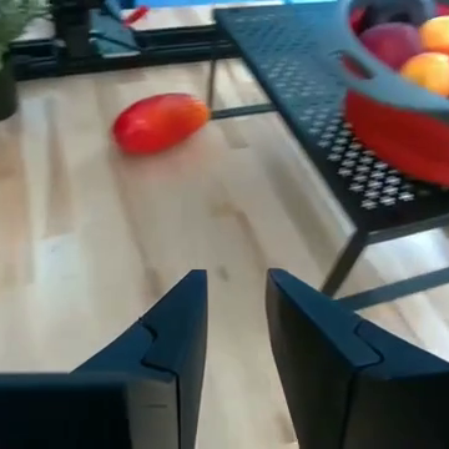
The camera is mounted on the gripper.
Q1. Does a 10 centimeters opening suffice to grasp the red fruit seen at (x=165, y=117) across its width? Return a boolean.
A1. True

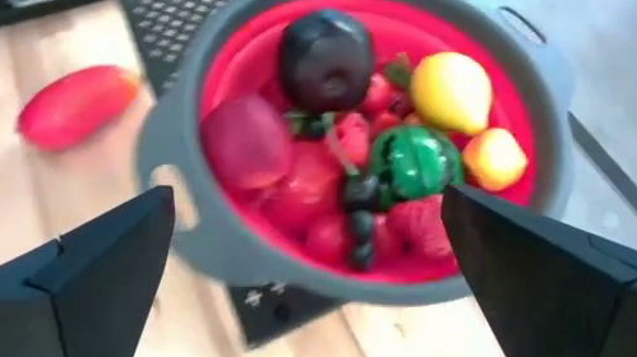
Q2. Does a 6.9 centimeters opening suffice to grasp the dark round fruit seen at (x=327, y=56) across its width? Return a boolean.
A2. True

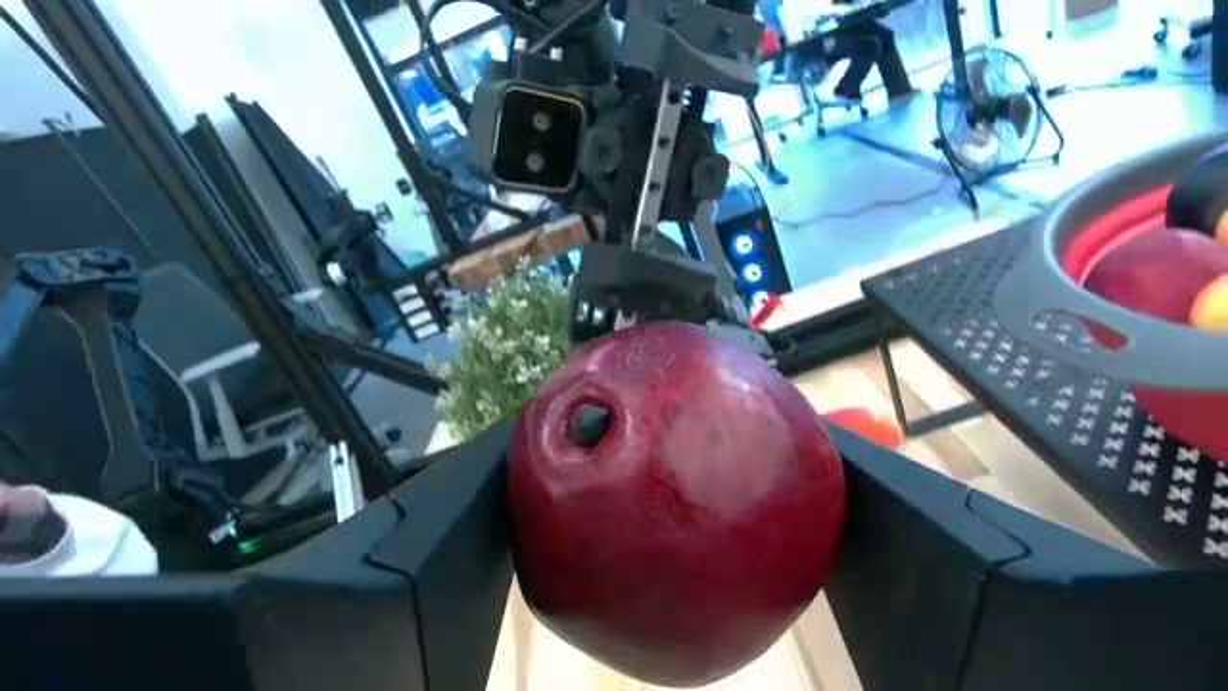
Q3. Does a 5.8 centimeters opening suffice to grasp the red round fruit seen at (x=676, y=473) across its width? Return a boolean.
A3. True

